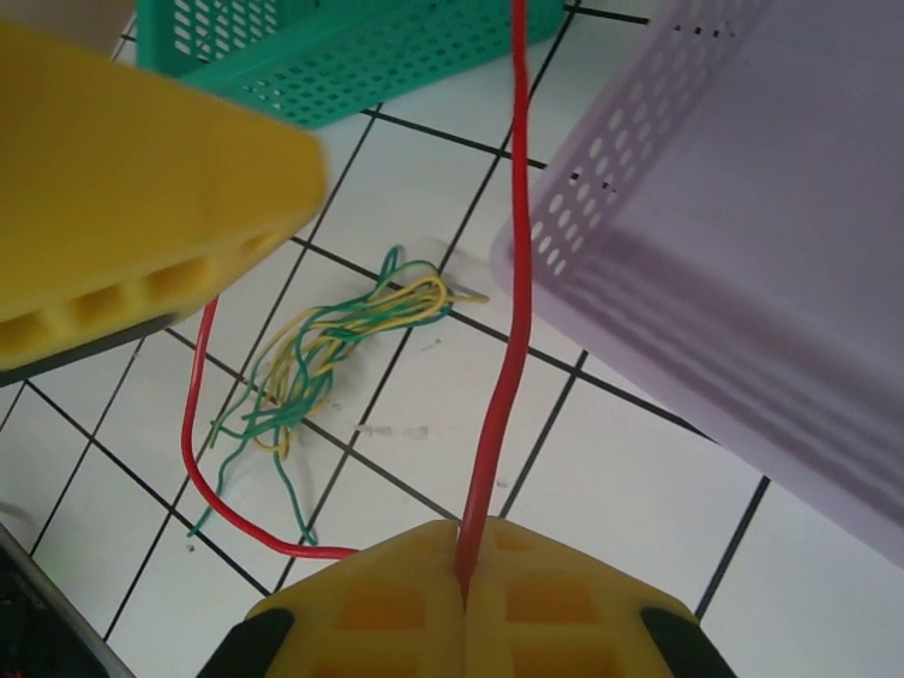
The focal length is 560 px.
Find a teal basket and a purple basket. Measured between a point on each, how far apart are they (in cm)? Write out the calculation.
Teal basket: at (375, 45), depth ≈ 30.2 cm
Purple basket: at (716, 212), depth ≈ 28.0 cm
Difference in the image plane ≈ 20.0 cm
Depth difference = 30.2 - 28.0 = 2.2 cm
Total distance = √(difference in the image plane² + depth difference²) = √(20.0² + 2.2²) = 20.1 cm
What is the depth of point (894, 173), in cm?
25.5
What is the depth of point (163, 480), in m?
0.380
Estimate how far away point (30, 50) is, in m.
0.063
